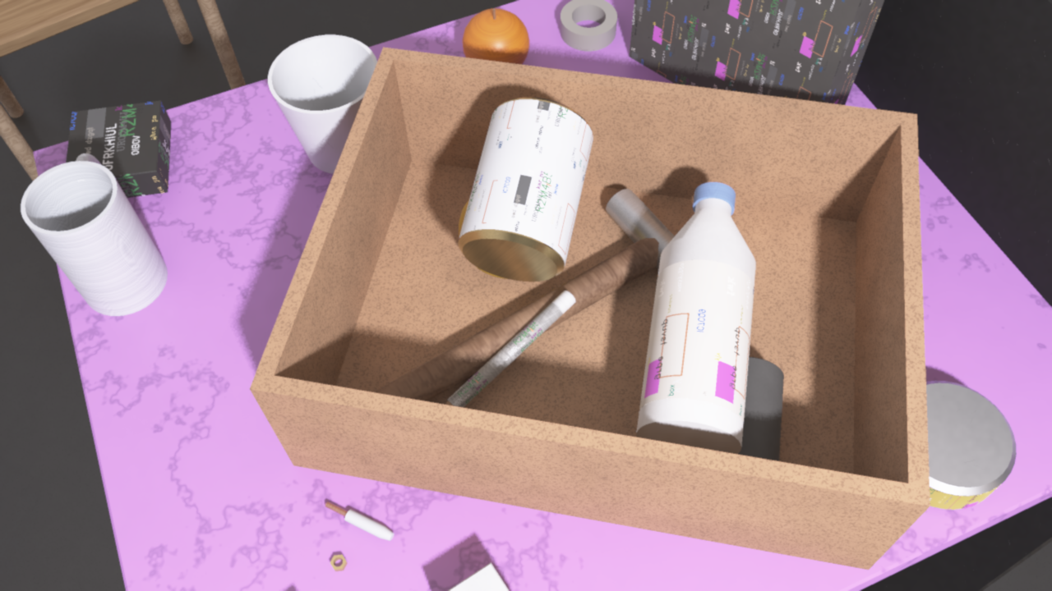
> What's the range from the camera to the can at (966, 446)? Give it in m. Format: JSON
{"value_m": 0.640}
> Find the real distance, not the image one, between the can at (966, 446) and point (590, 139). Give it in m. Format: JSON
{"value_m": 0.329}
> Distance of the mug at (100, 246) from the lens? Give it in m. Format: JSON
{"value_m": 0.681}
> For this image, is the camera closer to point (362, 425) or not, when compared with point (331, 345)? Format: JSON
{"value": true}
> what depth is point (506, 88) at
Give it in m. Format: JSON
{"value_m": 0.731}
